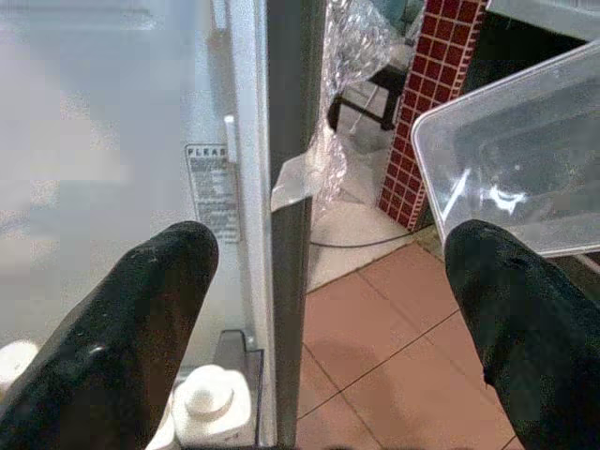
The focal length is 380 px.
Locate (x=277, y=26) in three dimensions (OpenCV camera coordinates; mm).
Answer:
(-13, -105, 205)

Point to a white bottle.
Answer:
(211, 409)

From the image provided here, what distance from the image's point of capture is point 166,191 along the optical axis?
0.815 ft

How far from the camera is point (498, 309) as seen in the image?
0.248ft

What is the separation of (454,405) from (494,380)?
0.892 meters

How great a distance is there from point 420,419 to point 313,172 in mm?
755

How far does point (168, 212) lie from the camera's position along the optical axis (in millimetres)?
258

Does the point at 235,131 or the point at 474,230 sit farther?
the point at 235,131

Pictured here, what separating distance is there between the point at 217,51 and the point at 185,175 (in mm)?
80

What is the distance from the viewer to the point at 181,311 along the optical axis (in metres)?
0.080

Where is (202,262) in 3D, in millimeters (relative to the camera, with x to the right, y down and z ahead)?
(-25, 10, 94)

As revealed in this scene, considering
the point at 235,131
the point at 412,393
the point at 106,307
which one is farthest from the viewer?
the point at 412,393

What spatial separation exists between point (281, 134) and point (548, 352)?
20.2cm

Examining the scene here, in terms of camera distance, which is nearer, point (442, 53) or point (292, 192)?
point (292, 192)

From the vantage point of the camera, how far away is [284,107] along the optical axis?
231 millimetres

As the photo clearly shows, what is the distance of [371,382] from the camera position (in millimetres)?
862

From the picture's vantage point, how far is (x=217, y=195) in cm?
25.2

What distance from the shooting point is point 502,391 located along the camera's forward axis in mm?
74
